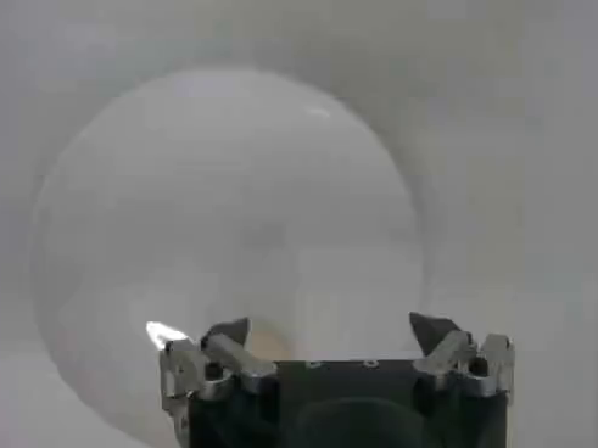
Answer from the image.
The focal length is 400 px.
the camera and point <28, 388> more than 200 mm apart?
Yes.
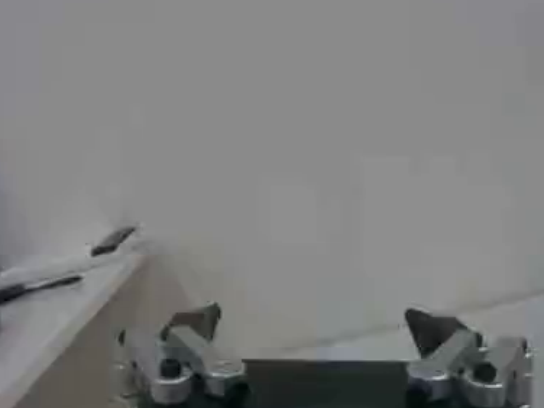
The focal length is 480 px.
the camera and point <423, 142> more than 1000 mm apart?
No.
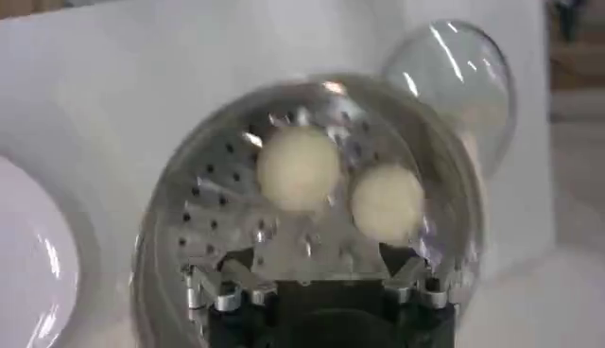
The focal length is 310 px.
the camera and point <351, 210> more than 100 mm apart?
Yes.
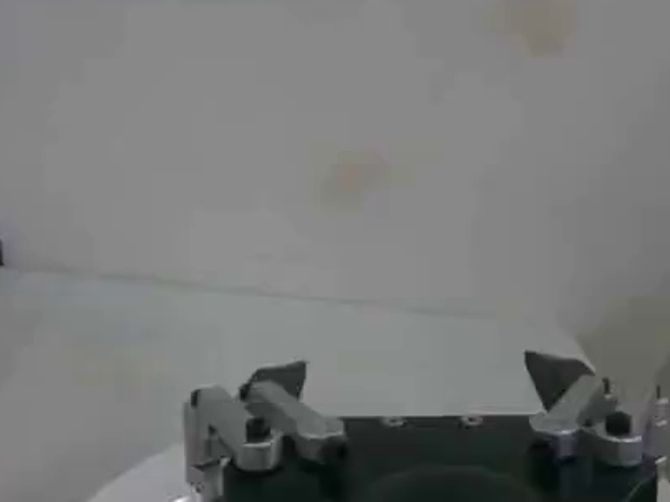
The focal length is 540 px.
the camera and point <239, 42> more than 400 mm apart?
Yes.
